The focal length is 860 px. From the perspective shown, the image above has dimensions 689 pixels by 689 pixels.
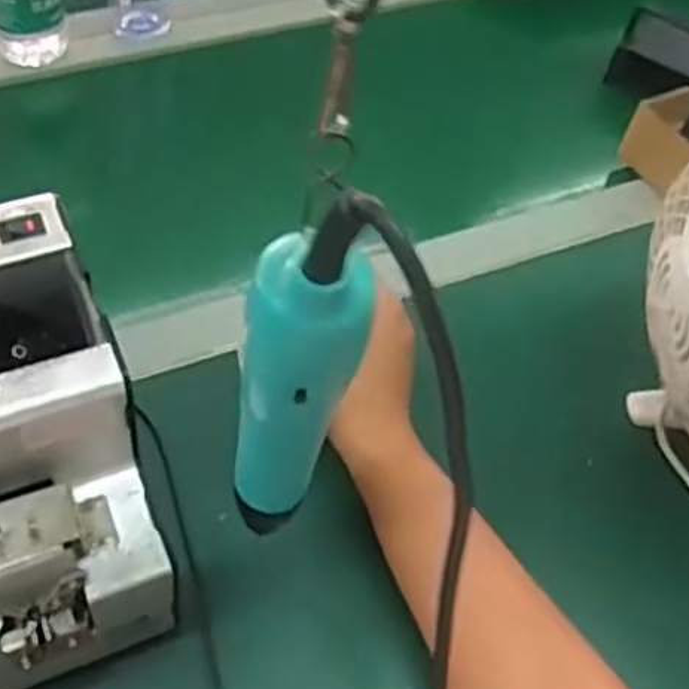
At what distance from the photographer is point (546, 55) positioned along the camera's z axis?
0.953m

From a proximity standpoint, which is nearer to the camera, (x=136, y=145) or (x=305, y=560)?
(x=305, y=560)

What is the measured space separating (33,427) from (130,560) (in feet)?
0.252

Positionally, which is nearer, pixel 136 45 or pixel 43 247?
pixel 43 247

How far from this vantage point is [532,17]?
92.7 centimetres

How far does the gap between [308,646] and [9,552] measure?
0.576 feet

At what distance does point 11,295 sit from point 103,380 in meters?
0.093

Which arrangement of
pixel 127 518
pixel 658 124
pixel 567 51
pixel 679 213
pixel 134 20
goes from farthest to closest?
1. pixel 567 51
2. pixel 134 20
3. pixel 658 124
4. pixel 679 213
5. pixel 127 518

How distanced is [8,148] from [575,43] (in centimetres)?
61.7

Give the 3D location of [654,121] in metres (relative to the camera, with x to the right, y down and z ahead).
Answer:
(0.242, -0.176, 0.688)

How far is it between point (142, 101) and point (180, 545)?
1.688ft

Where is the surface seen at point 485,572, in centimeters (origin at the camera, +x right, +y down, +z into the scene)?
(6.5, 10.5, 41.3)

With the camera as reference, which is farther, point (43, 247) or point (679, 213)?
point (679, 213)

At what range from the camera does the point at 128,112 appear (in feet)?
2.685

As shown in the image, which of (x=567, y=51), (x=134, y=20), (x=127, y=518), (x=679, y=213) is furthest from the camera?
(x=567, y=51)

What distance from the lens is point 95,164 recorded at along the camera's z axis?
0.834 m

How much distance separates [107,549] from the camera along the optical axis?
376mm

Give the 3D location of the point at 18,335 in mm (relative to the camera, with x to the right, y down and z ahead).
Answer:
(-170, -4, 434)

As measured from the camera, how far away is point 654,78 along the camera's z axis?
0.787 meters

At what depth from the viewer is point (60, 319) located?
43.2 cm

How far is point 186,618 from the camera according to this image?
1.443ft

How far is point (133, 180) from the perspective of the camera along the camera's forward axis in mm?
867

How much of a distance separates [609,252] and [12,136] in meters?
0.538
